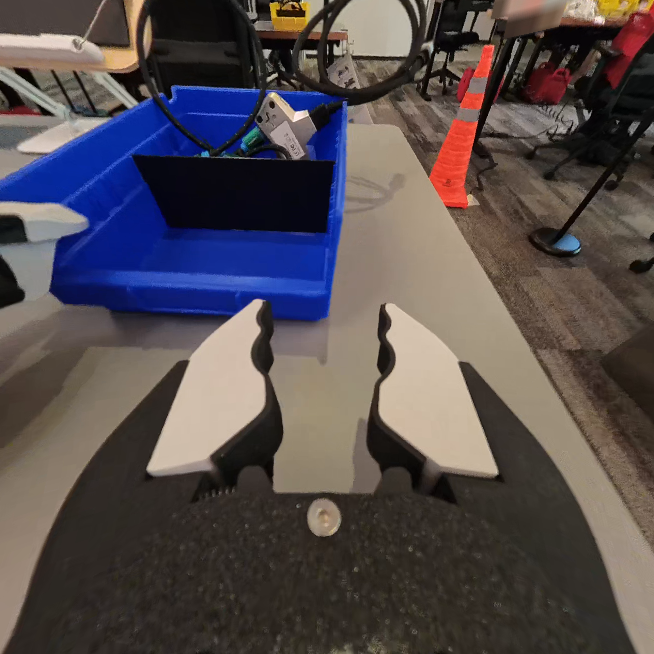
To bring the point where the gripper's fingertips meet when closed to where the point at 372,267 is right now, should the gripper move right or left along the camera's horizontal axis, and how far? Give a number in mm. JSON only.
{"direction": "right", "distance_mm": 48}

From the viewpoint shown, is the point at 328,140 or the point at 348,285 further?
the point at 328,140

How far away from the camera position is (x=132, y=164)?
0.26 m

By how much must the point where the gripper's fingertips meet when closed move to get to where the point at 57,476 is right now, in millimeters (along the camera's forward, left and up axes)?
(16, 155, -97)

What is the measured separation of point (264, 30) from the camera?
1.57 m

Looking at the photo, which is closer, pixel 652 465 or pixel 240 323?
pixel 240 323

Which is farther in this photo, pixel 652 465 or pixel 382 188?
pixel 652 465

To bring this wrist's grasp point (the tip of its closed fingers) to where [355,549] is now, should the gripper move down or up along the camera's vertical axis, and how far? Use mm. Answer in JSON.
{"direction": "down", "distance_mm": 47}

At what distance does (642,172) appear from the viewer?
211.1 centimetres

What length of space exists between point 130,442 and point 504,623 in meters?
0.08

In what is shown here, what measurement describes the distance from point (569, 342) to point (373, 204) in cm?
115.7

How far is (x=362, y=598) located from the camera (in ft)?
0.13

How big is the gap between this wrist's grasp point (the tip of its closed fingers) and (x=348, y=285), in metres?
0.13

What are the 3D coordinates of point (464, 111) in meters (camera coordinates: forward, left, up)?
(1.460, -0.729, 1.146)

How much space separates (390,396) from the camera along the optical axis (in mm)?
78

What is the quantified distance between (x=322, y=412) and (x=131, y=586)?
0.485 ft

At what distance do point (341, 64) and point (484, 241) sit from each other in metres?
1.54

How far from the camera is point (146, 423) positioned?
0.07 metres

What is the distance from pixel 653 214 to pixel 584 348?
1.46 metres

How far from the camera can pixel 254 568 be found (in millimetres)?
43

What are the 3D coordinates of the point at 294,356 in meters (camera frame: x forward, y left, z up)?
(0.213, 0.025, -0.023)

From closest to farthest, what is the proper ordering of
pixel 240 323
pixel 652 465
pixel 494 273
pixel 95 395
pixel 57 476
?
pixel 240 323 → pixel 57 476 → pixel 95 395 → pixel 652 465 → pixel 494 273

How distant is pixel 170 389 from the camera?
79 mm

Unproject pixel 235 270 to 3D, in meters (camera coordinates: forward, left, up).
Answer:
(0.271, 0.090, 0.056)

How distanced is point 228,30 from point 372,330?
1.88 meters

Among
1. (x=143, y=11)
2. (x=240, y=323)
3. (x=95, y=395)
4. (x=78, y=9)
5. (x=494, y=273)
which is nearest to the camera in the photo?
(x=240, y=323)

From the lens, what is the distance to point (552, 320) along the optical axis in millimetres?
1146
